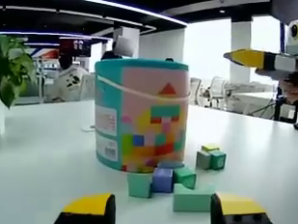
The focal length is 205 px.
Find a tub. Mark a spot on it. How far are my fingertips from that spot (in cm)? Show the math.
Where the fingertips would meet: pixel (154, 186), depth ~ 12.4 cm
Tub: pixel (140, 114), depth ~ 34.1 cm
Forward = object depth - fingertip depth = 34.1 - 12.4 = 21.7 cm
Right of the fingertips ~ -2.8 cm
Down from the fingertips ~ -3.9 cm
Straight-line distance = sqrt(forward**2 + right**2 + down**2) = sqrt(21.7**2 + (-2.8)**2 + (-3.9)**2) = 22.2 cm
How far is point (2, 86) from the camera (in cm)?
37.8
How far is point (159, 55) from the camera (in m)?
6.159
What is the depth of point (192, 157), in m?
0.442
